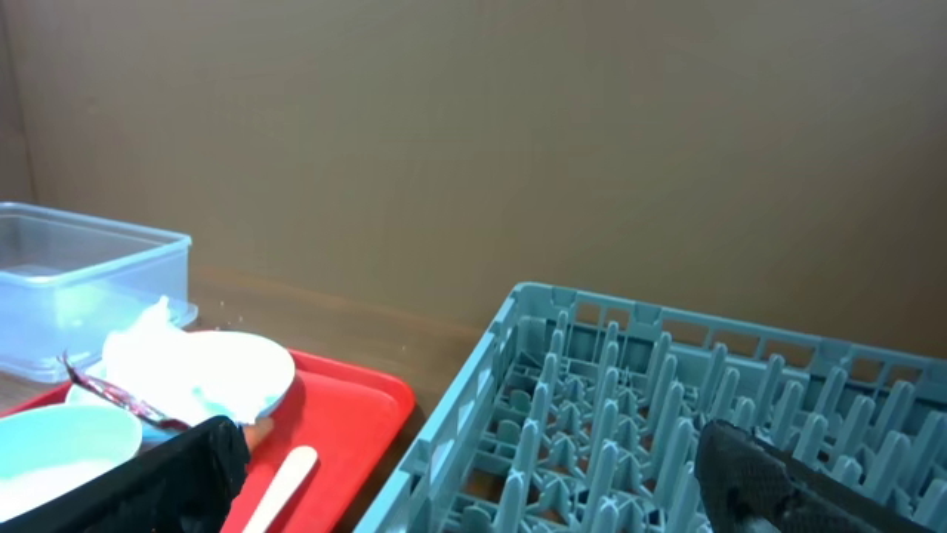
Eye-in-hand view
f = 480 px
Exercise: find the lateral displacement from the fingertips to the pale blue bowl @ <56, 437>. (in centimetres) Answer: Looks like 30.0 cm to the left.
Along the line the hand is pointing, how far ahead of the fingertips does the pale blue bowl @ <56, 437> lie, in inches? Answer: 7.4 in or so.
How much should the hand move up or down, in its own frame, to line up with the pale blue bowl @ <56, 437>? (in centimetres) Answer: The gripper should go 18.5 cm down.
